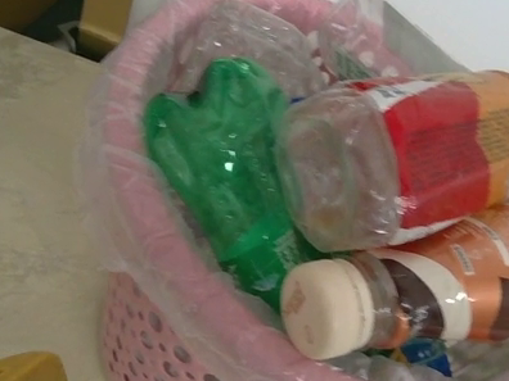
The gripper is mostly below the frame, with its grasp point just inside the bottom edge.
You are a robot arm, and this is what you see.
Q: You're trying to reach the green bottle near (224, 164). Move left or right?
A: left
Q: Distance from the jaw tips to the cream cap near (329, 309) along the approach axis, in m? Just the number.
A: 0.054
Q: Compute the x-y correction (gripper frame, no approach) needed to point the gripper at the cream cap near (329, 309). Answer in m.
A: 0.005 right and 0.031 down
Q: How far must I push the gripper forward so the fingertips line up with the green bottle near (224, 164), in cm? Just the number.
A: 10.2
